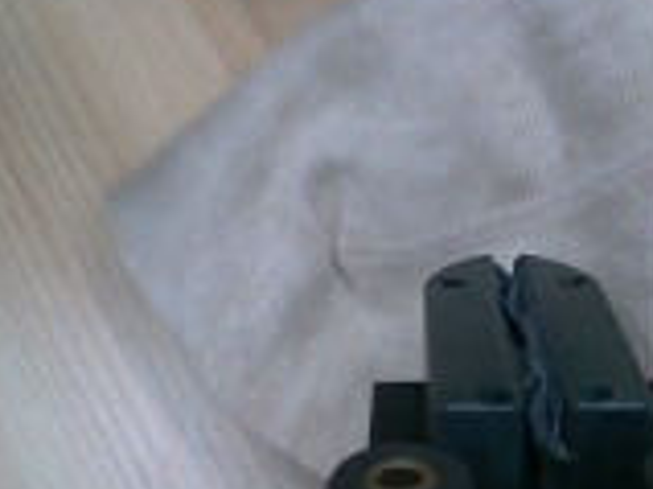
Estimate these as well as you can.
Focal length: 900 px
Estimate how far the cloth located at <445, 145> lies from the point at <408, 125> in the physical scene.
0.008 meters.
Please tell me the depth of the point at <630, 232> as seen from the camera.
0.133 meters.
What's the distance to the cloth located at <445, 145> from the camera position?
0.150 meters.
